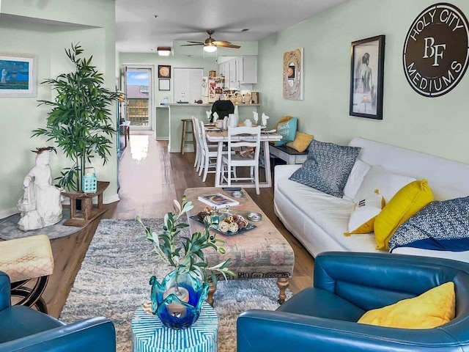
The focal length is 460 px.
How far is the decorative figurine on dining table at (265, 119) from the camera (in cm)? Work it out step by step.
Endpoints: (266, 114), (262, 127)
True size ≈ 19.4 cm
Size in pixels = √((266 - 262)² + (127 - 114)²) = 14 px
Depth = focal length × true size / size in pixels = 460 × 19.4 / 14 = 637.4 cm
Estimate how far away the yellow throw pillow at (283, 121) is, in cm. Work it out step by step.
Endpoints: (275, 128), (291, 116)
True size ≈ 32.3 cm
Size in pixels = √((291 - 275)² + (128 - 116)²) = 20 px
Depth = focal length × true size / size in pixels = 460 × 32.3 / 20 = 742.9 cm
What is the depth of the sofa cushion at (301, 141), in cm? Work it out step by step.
Endpoints: (309, 133), (297, 151)
True size ≈ 30.0 cm
Size in pixels = √((309 - 297)² + (151 - 133)²) = 22 px
Depth = focal length × true size / size in pixels = 460 × 30.0 / 22 = 627.3 cm
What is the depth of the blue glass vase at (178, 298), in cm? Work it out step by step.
Endpoints: (179, 268), (178, 329)
True size ≈ 23.5 cm
Size in pixels = √((179 - 178)² + (329 - 268)²) = 61 px
Depth = focal length × true size / size in pixels = 460 × 23.5 / 61 = 177.2 cm
